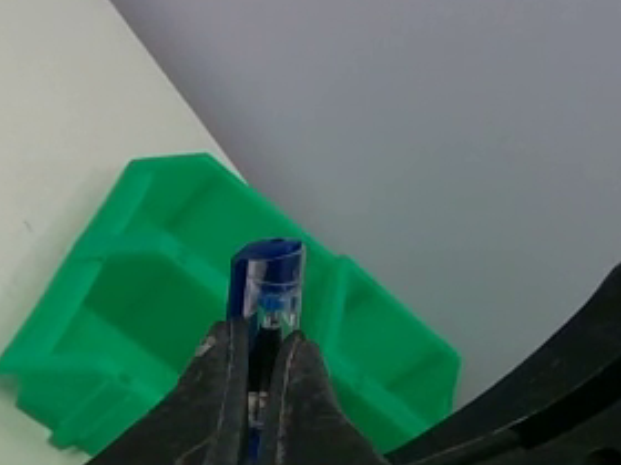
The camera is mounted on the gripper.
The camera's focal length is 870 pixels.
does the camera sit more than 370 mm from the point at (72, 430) Yep.
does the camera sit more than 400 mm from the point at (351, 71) Yep.
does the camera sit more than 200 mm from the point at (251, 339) Nope.
